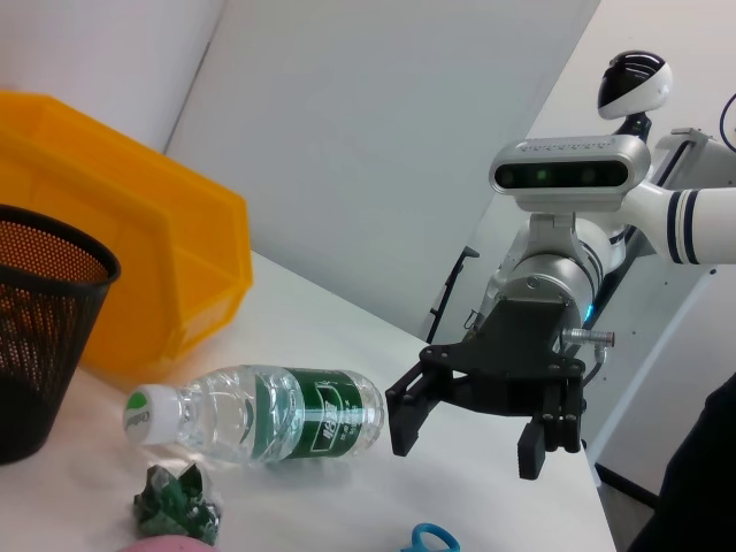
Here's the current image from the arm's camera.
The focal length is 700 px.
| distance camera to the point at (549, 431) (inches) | 14.6 |
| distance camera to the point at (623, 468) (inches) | 115.6 |
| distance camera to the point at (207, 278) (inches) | 21.9 |
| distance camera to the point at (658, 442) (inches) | 113.6 |
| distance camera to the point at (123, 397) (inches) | 17.6 |
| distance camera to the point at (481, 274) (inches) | 112.5 |
